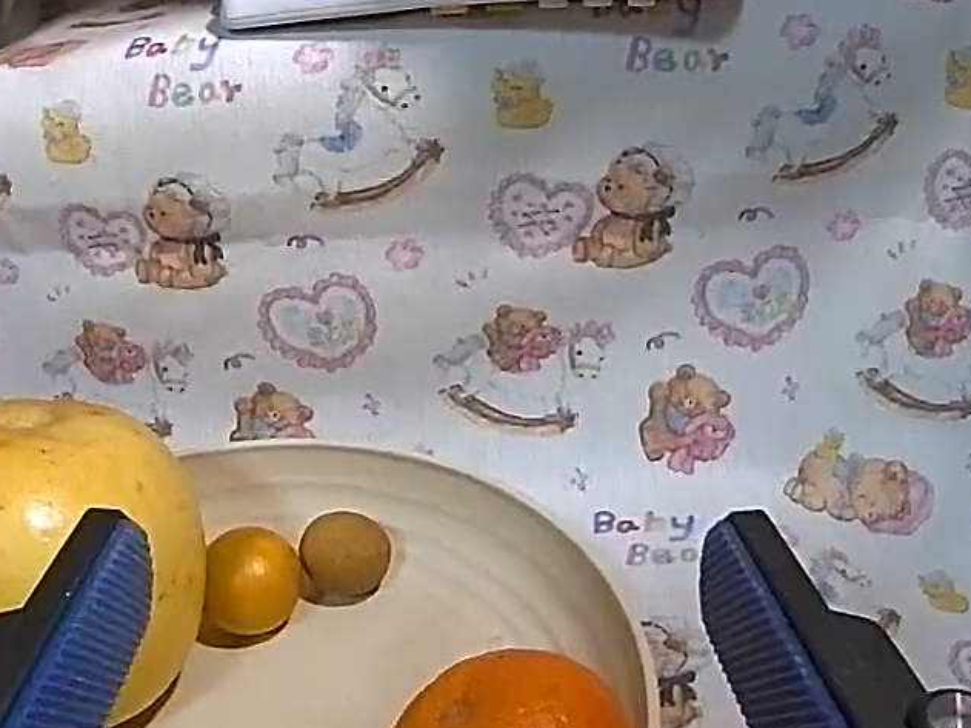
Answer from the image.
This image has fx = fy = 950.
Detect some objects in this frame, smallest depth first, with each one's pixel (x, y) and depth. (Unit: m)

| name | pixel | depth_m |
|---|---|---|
| orange fruit | [253, 573] | 0.229 |
| small brown fruit | [345, 556] | 0.243 |

